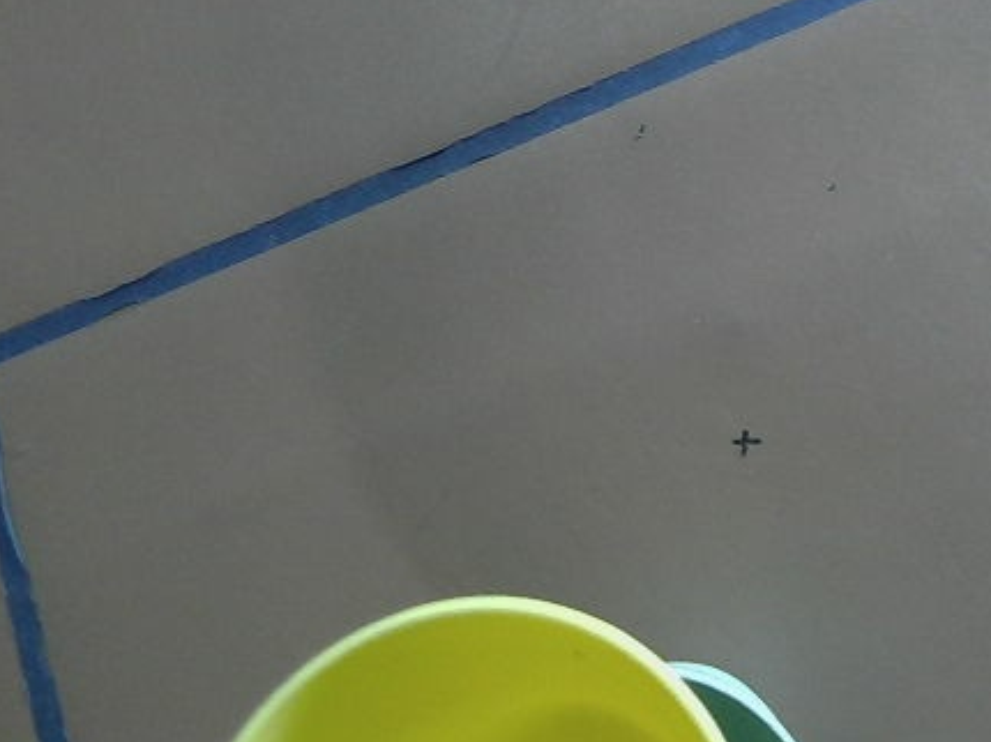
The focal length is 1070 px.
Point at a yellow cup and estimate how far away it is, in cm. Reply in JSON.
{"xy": [471, 717], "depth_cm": 20.0}
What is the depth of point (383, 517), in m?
0.34
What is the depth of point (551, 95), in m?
0.36
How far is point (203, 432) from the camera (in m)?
0.35
